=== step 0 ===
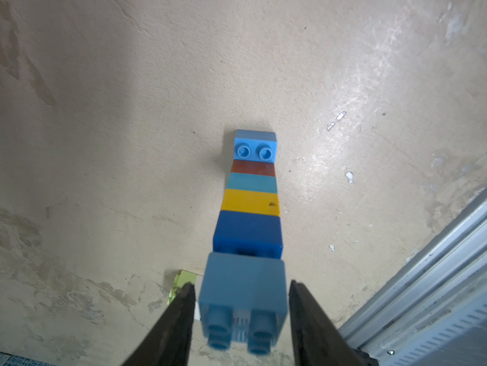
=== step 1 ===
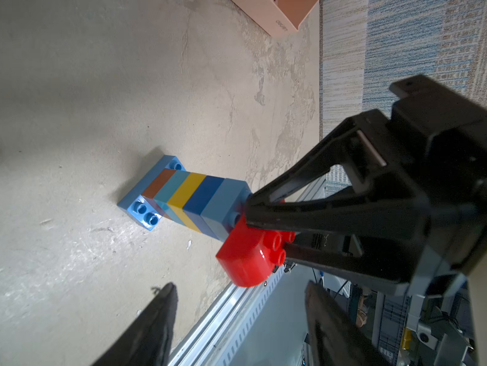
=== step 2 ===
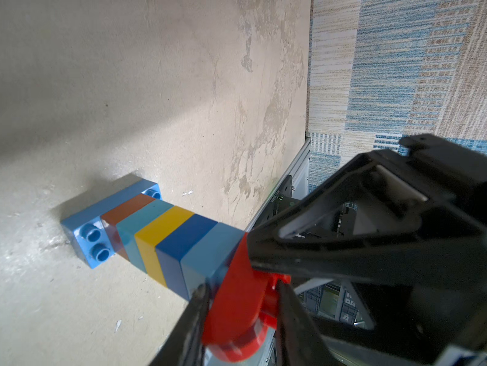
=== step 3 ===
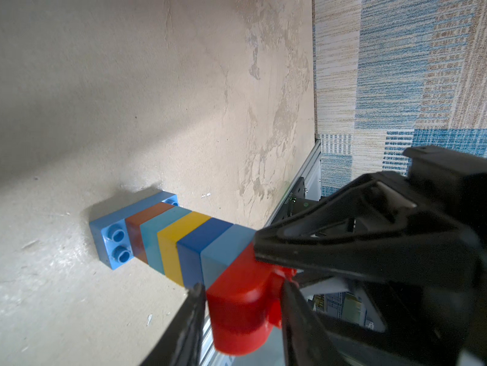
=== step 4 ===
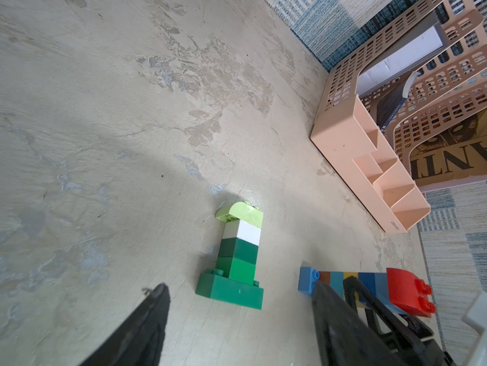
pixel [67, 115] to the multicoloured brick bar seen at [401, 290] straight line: 14 inches
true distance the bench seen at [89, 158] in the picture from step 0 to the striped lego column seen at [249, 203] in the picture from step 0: 6 inches
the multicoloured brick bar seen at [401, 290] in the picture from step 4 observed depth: 8 inches
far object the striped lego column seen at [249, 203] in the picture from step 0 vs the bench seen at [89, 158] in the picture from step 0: the bench
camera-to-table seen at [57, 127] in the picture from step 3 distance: 5 inches
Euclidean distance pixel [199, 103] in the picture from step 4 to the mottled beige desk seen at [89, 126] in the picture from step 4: 5 inches
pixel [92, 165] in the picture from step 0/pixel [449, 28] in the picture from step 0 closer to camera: pixel [449, 28] in the picture from step 0
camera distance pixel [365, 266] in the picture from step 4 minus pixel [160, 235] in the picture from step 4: 8 inches
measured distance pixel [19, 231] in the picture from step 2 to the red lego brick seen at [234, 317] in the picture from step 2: 5 inches
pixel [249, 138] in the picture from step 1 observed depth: 13 inches
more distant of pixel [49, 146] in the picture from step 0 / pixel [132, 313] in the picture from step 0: pixel [132, 313] in the picture from step 0
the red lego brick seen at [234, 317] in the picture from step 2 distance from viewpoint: 3 inches
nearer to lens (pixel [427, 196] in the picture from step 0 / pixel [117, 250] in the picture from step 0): pixel [427, 196] in the picture from step 0
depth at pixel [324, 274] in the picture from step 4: 11 inches
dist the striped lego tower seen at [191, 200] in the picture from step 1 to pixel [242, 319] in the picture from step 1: 12 inches
